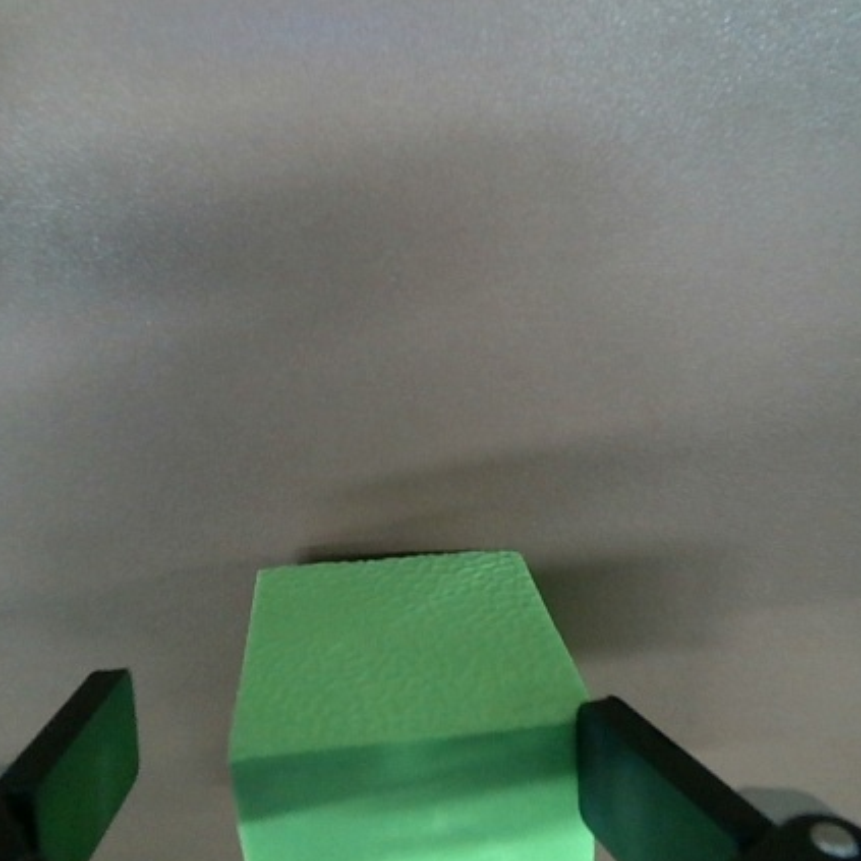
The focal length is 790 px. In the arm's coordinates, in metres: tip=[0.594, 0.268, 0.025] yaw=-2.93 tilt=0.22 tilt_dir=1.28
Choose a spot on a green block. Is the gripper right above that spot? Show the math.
Green block: at (412, 693)
Going straight down, the gripper lands at: (368, 676)
Error right in the picture ~ 0.011 m
Error up in the picture ~ 0.014 m, ignoring height (the point only appears below the landing spot because of the viewpoint)
Picture right, in the arm's axes = (cos(yaw), sin(yaw)) = (cos(-2.93), sin(-2.93)) = (-0.978, -0.210)
Picture up, in the arm's axes = (-sin(yaw), cos(yaw)) = (0.210, -0.978)
Move = error right * picture right + error up * picture up = 0.011 * (-0.978, -0.210) + 0.014 * (0.210, -0.978) = (-0.008, -0.016) m
New position = tip + move = (0.594, 0.268) + (-0.008, -0.016) = (0.586, 0.252) m
Distance to move = sqrt((-0.008)**2 + (-0.016)**2) = 0.018 m
Lined up (within 0.02 m)? 0.018 < 0.02, so yes
